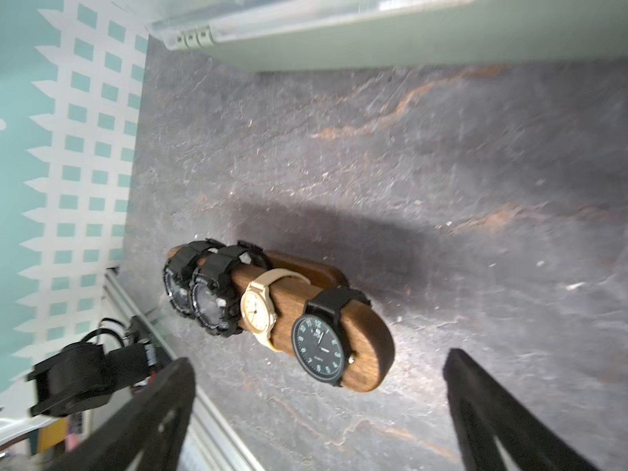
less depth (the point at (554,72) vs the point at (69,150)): the point at (554,72)
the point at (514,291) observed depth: 18.0 cm
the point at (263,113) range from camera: 33.1 cm
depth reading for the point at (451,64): 20.3 cm
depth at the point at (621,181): 15.0 cm
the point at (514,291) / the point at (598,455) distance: 9.2 cm
